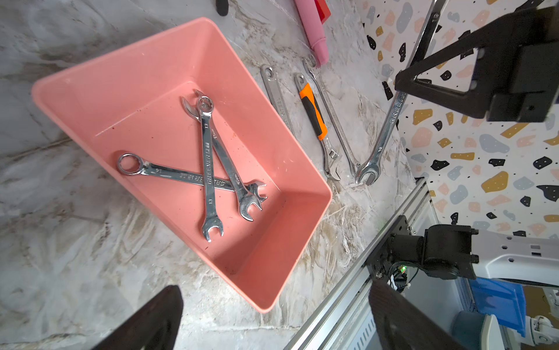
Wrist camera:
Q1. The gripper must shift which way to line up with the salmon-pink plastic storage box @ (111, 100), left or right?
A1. Left.

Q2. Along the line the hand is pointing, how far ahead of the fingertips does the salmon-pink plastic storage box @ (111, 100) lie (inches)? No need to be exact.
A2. Approximately 5 inches.

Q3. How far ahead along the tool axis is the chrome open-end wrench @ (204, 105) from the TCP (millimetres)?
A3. Approximately 202 millimetres.

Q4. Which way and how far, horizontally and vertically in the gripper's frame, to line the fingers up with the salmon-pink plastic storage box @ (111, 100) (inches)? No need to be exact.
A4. Left by 6 inches, then up by 3 inches.

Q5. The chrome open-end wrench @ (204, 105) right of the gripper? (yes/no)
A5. No.

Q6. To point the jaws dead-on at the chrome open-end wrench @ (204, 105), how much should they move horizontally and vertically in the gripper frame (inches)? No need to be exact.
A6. Left by 4 inches, then up by 2 inches.

